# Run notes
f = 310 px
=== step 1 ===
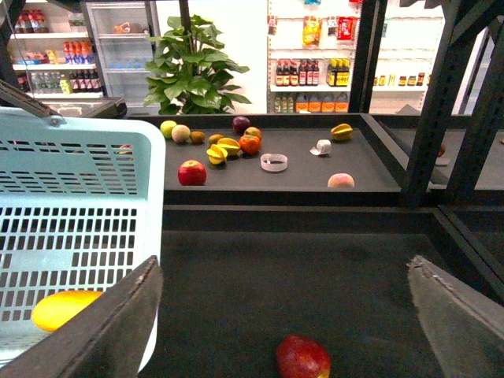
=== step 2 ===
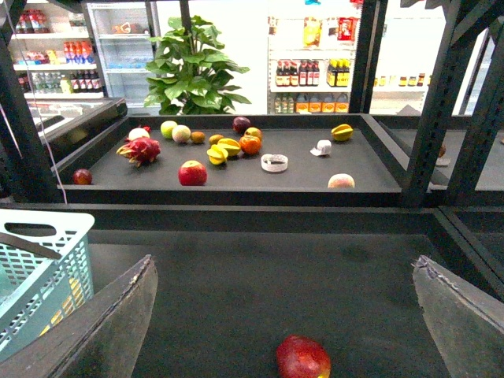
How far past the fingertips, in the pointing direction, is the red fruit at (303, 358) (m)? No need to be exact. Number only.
0.21
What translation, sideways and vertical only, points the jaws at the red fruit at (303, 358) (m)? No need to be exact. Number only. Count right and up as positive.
(0.07, -0.38)
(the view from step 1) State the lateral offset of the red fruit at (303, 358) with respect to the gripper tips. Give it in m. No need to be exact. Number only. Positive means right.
0.07
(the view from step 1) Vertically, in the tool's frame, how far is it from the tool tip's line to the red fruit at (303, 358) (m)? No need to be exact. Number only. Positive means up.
-0.38
